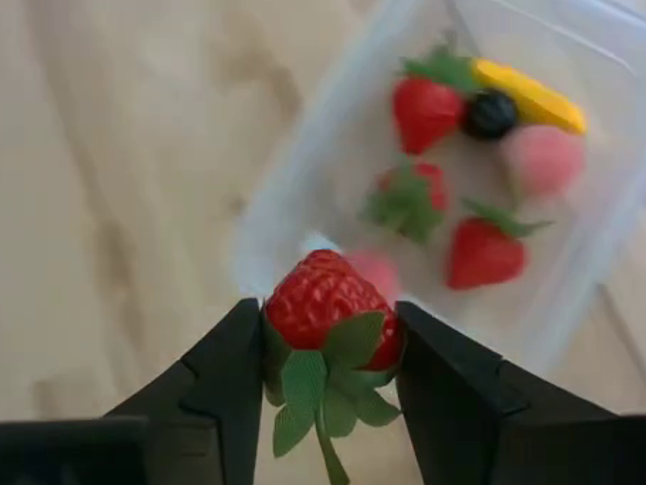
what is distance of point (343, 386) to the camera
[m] 0.09 m.
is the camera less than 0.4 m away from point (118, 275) Yes.
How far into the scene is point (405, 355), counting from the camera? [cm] 9 cm.
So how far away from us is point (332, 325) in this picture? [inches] 4 in.
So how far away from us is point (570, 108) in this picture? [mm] 213 mm.
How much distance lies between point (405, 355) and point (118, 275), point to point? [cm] 18 cm.
